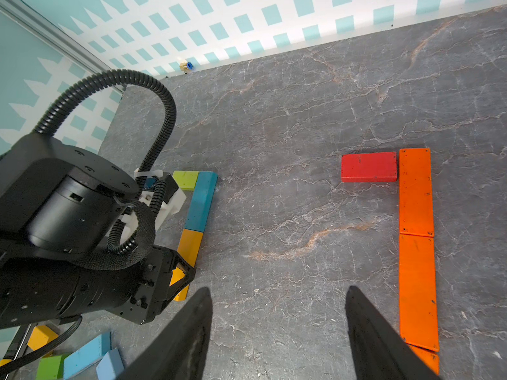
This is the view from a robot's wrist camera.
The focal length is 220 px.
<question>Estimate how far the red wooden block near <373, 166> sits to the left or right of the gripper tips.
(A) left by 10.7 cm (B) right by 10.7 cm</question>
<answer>(B) right by 10.7 cm</answer>
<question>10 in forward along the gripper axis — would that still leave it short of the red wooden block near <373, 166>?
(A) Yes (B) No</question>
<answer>(B) No</answer>
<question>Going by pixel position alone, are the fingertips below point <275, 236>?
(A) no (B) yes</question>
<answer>(B) yes</answer>
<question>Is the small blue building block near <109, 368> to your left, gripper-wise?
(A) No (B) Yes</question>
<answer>(B) Yes</answer>
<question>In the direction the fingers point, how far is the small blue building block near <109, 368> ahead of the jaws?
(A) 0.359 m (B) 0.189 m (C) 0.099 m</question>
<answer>(C) 0.099 m</answer>
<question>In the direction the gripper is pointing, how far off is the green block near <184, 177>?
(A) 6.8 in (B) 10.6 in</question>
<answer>(B) 10.6 in</answer>
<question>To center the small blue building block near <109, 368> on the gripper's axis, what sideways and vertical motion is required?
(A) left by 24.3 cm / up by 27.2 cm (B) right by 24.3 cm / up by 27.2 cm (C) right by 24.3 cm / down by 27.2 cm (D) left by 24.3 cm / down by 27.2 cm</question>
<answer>(D) left by 24.3 cm / down by 27.2 cm</answer>
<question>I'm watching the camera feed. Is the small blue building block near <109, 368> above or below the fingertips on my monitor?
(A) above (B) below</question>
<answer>(B) below</answer>
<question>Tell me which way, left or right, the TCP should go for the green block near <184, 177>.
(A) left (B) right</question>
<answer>(A) left</answer>
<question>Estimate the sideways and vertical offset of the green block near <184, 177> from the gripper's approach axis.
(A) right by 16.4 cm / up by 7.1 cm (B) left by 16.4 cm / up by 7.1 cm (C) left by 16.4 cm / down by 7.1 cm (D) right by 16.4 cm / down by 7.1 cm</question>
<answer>(C) left by 16.4 cm / down by 7.1 cm</answer>
